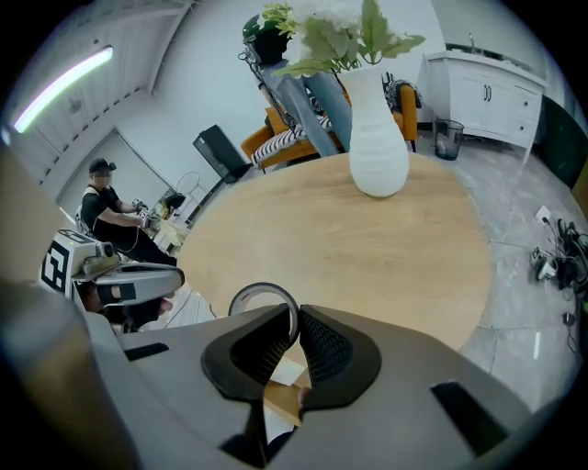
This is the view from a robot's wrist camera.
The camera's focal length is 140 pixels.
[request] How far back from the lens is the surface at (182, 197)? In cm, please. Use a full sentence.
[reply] Seen from the camera, the surface at (182, 197) lies at a depth of 232.8cm.
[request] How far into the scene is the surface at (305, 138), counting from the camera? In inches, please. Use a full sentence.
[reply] Seen from the camera, the surface at (305, 138) lies at a depth of 42.1in.
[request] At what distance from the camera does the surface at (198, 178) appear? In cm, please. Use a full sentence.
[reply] The depth of the surface at (198, 178) is 242.7cm.
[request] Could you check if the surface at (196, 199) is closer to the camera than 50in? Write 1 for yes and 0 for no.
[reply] 0
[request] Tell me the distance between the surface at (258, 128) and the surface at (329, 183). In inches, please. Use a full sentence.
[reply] Measured point to point, the surface at (258, 128) and the surface at (329, 183) are 86.3in apart.
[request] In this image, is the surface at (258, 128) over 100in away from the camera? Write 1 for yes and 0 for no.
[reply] 0
